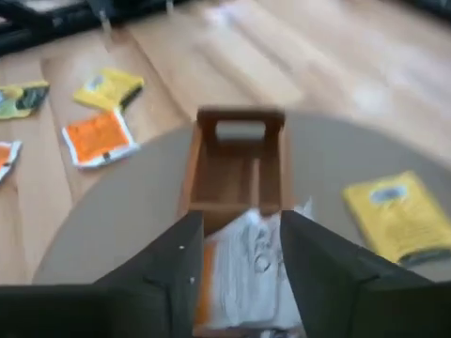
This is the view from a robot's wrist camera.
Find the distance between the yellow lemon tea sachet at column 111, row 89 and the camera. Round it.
The depth is 37 centimeters.
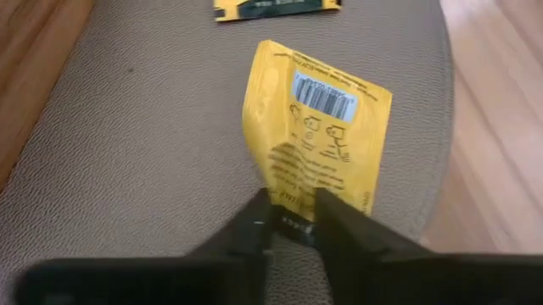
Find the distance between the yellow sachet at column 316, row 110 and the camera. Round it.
The depth is 9 centimeters.
